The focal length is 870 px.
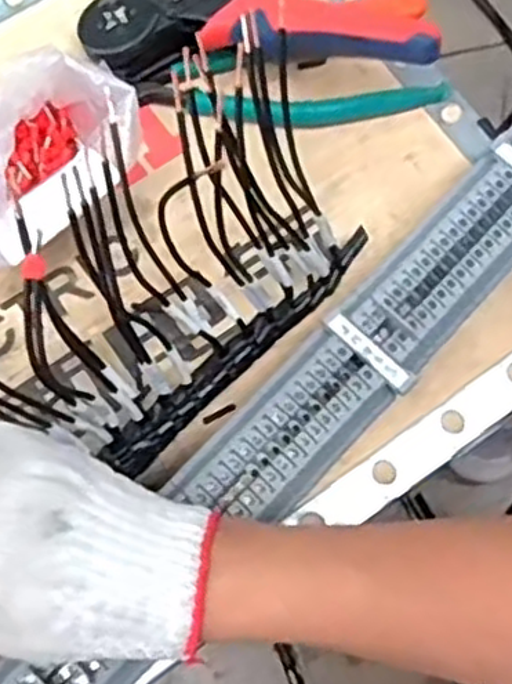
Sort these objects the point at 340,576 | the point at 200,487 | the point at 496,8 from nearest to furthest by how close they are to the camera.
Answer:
the point at 340,576
the point at 200,487
the point at 496,8

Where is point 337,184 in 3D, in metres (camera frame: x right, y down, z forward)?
(0.040, -0.078, 0.432)

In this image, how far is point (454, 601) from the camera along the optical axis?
0.929 ft

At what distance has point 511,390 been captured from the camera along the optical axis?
409 millimetres

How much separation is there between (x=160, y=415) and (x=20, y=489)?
0.111 m

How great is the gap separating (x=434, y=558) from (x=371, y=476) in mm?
109

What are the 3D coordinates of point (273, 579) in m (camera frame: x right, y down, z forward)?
(0.005, 0.074, 0.279)

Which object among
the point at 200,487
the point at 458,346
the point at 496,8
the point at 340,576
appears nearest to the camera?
the point at 340,576

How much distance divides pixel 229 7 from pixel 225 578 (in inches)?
10.66

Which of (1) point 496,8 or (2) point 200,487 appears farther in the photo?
(1) point 496,8

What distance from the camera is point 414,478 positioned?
1.284 feet

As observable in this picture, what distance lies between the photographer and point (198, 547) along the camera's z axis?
0.924 ft

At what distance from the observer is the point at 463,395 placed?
408 millimetres

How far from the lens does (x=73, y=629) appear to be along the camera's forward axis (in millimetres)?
269

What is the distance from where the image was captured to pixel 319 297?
40.3 cm

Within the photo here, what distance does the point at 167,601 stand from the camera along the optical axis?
0.898 ft

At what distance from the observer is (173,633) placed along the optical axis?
10.81 inches

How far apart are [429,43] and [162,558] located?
0.251m

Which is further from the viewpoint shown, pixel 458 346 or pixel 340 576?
pixel 458 346

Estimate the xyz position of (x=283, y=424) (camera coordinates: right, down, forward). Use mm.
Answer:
(11, 32, 346)

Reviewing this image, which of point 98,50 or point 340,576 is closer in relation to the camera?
point 340,576

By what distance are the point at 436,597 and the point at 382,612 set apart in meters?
0.018
